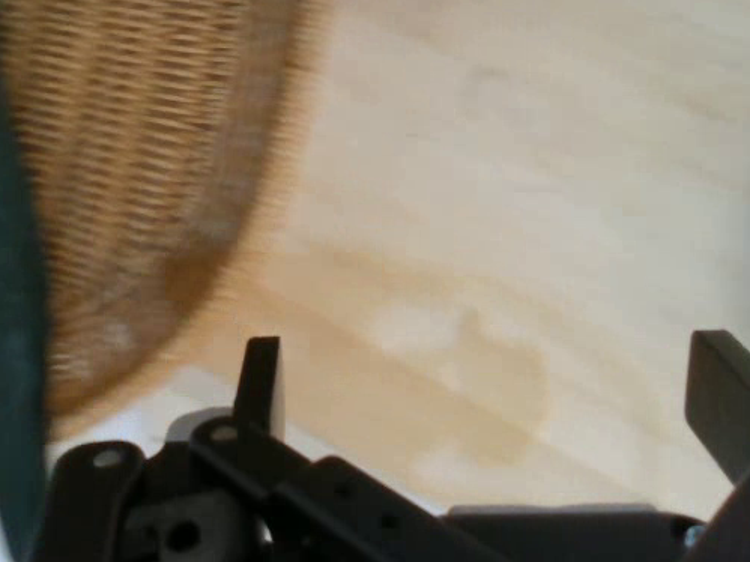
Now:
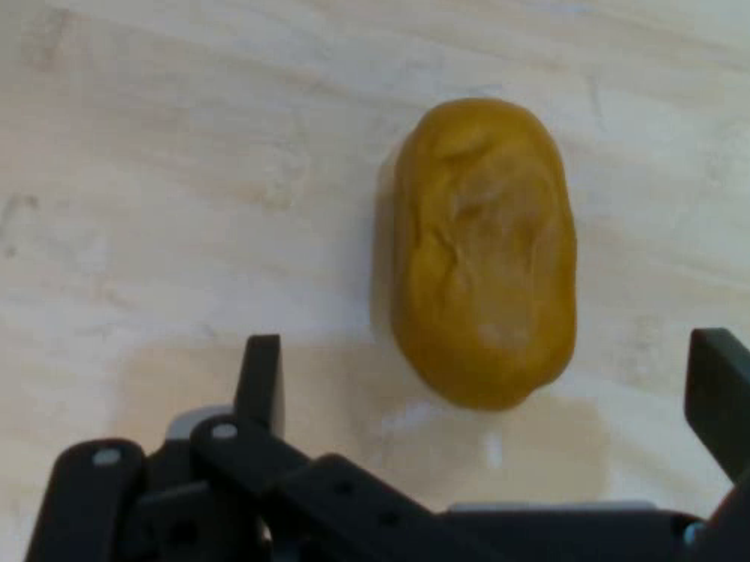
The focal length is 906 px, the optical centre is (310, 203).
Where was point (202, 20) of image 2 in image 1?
out of view
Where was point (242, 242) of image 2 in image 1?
[676, 141]
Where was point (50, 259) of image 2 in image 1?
[507, 124]
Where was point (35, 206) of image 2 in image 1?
[502, 79]
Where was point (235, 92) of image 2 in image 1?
[693, 11]
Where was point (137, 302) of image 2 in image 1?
[575, 174]
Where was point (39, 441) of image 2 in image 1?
[476, 267]
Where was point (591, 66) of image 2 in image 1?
out of view
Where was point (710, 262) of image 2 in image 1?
out of view
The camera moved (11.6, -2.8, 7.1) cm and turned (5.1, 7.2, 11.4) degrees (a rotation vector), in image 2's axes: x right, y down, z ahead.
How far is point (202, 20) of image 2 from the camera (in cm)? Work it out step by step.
Same point in image 1: out of view, so can't triangulate
Estimated depth ≈ 31.7 cm
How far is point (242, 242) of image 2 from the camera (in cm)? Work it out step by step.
Same point in image 1: (676, 141)
Lens distortion: small
Without the rotation = (676, 141) rotated by (-5.1, -7.2, -11.4) degrees = (538, 165)
Disparity in x = 538 - 242 = 296 px
Pixels from centre = 538 - 310 = 228 px
Depth = (focal length * move right - pixels from centre * move ahead) / disparity = (906 * 11.6 - 228 * 7.1) / 296 = (10509.6 - 1618.8) / 296 = 8890.8 / 296 = 30.0 cm
